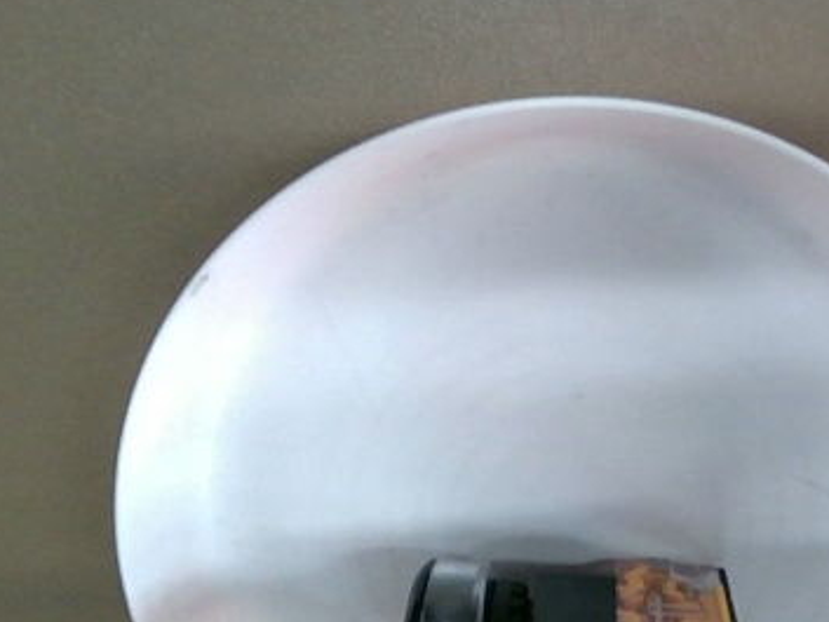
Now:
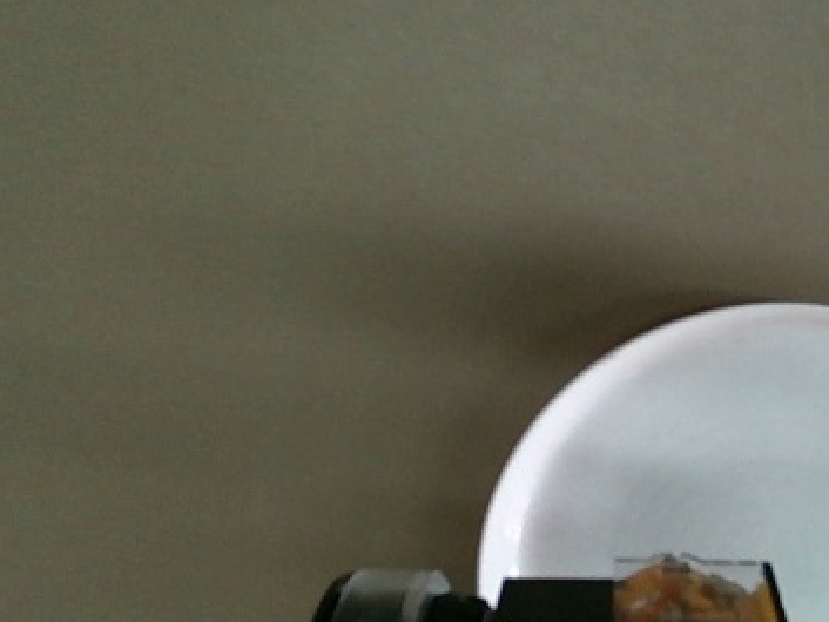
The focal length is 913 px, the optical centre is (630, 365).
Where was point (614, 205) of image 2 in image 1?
[169, 37]
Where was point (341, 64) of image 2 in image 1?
out of view
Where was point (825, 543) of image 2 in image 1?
[666, 472]
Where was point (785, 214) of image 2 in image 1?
out of view
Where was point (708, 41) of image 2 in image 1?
out of view
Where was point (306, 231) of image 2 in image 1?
out of view
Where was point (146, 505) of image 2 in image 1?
out of view
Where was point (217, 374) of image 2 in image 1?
out of view
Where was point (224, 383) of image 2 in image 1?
out of view
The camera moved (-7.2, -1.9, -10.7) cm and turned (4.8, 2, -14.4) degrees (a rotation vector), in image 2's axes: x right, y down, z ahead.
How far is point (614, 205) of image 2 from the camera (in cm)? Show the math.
In image 1: (169, 37)
Lens distortion: small
Without the rotation = (169, 37) rotated by (-4.8, -2, 14.4) degrees = (230, 10)
Disparity in x = 230 - 614 = -384 px
Pixels from centre = 230 - 630 = -400 px
Depth = (focal length · move right - pixels from centre · move ahead) / disparity = (913 · (-7.2) - (-400) · (-10.7)) / (-384) = (-6573.6 - 4280) / (-384) = -10853.6 / (-384) = 28.3 cm
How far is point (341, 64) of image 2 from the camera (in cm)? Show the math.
In image 1: out of view, so can't triangulate
Estimated depth ≈ 27.0 cm
